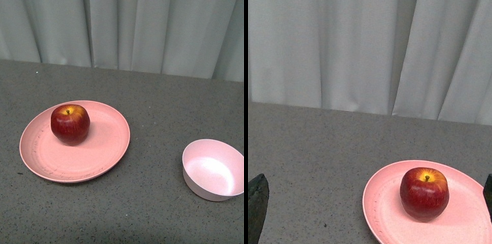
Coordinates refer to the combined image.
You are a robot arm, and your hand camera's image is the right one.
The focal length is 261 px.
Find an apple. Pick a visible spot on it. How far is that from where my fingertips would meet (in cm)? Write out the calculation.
Where the fingertips would meet: pixel (376, 182), depth ≈ 10.2 cm
Apple: pixel (424, 192), depth ≈ 39.0 cm
Forward = object depth - fingertip depth = 39.0 - 10.2 = 28.8 cm
Right of the fingertips ≈ 10.1 cm
Down from the fingertips ≈ 6.8 cm
Total distance = √(forward² + right² + down²) = √(28.8² + 10.1² + 6.8²) = 31.3 cm
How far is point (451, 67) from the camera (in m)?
0.67
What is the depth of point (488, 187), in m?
0.10
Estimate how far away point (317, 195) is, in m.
0.47
